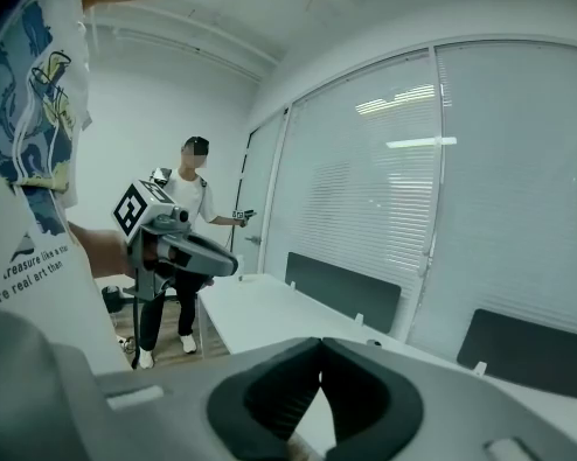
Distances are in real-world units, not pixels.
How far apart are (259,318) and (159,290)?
60.4cm

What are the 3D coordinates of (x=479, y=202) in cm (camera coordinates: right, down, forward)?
(70.8, -13.4, 43.5)

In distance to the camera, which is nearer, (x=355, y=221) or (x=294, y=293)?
(x=355, y=221)

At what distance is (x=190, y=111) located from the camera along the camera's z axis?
6.597 feet

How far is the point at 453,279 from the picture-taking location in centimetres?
47.4

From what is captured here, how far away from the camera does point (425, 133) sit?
62.5 centimetres

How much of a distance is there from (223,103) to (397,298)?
9.559 feet

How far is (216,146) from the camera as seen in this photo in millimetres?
2209

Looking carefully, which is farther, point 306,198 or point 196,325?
point 196,325

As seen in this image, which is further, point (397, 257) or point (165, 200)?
point (397, 257)

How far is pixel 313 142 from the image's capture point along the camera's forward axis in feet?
4.13

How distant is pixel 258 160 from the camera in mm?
2013

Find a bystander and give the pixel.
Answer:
[185, 195]

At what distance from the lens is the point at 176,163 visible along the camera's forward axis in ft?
6.58

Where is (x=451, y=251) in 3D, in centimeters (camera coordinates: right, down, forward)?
(62.2, 6.7, 50.1)

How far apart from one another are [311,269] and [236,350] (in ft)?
2.16

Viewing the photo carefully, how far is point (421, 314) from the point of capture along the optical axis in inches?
21.43

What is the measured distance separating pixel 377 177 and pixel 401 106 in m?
0.44
